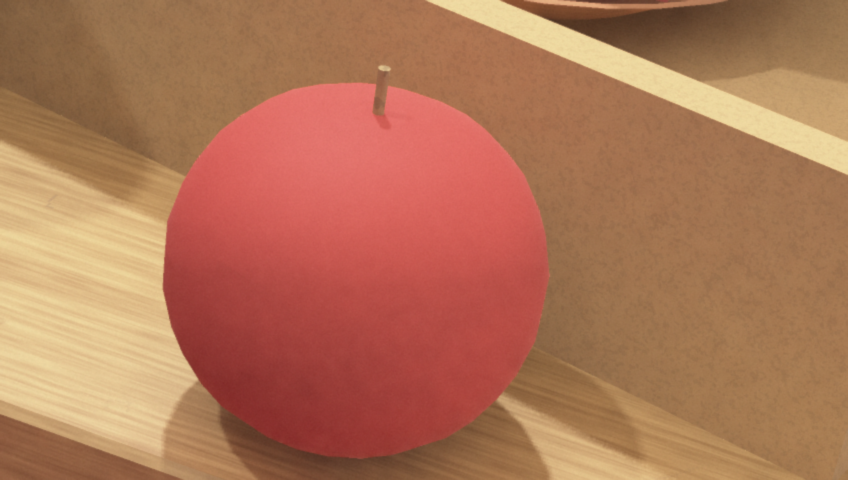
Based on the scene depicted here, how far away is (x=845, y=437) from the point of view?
44.1cm

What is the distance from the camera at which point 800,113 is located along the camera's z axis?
602 mm

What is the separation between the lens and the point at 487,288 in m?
0.398

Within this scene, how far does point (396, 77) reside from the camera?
474mm

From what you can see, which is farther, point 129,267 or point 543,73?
point 129,267

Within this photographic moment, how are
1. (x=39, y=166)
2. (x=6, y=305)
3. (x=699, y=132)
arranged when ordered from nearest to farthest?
(x=699, y=132)
(x=6, y=305)
(x=39, y=166)

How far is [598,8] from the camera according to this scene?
23.34 inches

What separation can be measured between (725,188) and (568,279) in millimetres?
50

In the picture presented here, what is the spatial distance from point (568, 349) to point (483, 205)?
8.4 cm

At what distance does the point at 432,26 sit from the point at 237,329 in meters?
0.102

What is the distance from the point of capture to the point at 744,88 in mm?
612

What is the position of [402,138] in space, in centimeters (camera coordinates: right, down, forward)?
(-0.4, -2.0, 40.3)

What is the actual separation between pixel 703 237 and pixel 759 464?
54 millimetres

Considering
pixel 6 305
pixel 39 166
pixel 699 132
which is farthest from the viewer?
pixel 39 166

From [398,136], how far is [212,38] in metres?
0.115

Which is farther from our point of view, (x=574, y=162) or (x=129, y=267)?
(x=129, y=267)

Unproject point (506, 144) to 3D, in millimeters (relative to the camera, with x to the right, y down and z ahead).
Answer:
(19, -22, 463)

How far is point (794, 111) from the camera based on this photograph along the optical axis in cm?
60.3

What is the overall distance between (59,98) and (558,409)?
0.172 m

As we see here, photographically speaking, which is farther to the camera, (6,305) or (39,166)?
(39,166)

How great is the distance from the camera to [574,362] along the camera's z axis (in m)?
0.475

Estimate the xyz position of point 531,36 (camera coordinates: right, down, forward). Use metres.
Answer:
(0.024, -0.046, 0.452)

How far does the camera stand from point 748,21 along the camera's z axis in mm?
655
